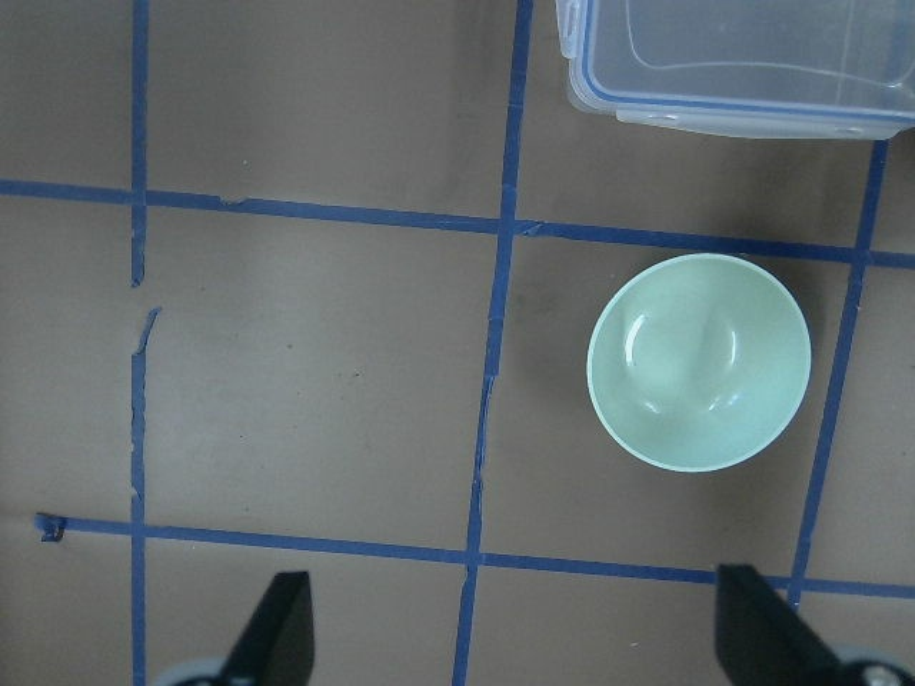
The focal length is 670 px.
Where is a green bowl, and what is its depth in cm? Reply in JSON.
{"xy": [701, 346], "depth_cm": 45.0}
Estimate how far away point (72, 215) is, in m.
0.448
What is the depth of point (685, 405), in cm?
45.5
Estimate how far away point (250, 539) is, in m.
0.490
